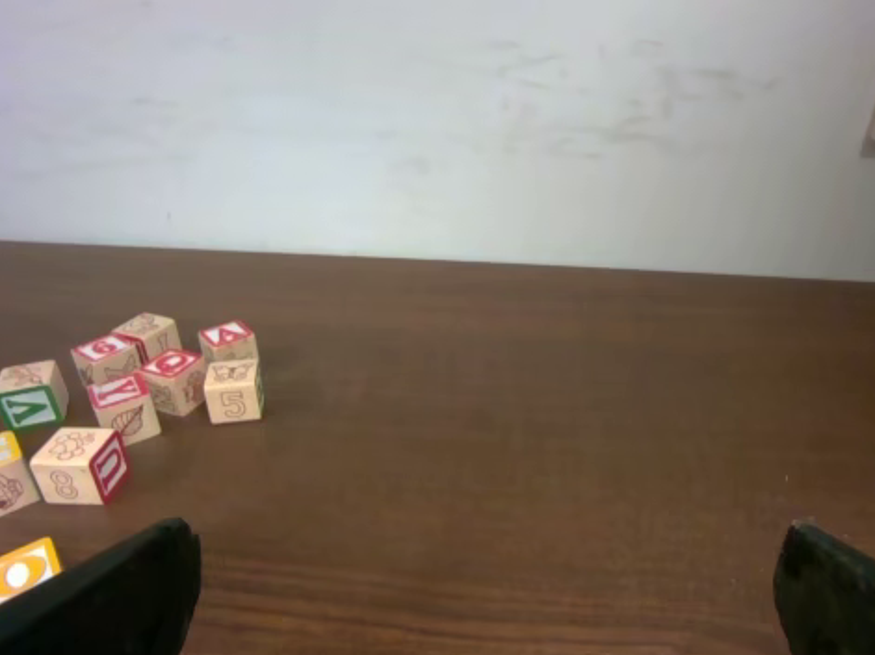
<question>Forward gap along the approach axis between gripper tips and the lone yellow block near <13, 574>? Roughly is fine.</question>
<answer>Around 0.12m.</answer>
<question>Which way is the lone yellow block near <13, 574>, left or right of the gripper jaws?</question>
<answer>Left.</answer>
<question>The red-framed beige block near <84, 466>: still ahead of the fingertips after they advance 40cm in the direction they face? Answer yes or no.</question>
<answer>No.</answer>
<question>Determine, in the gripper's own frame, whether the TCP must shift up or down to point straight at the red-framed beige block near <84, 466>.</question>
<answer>Down.</answer>
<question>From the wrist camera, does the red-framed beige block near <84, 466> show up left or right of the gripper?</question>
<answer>Left.</answer>
